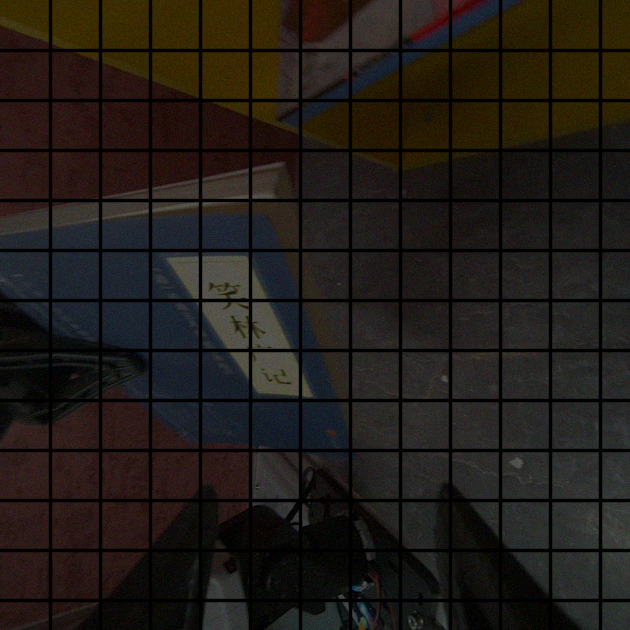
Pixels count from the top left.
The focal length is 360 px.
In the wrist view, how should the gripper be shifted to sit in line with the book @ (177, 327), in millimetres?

left 60 mm, up 11 mm

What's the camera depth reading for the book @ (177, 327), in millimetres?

154 mm

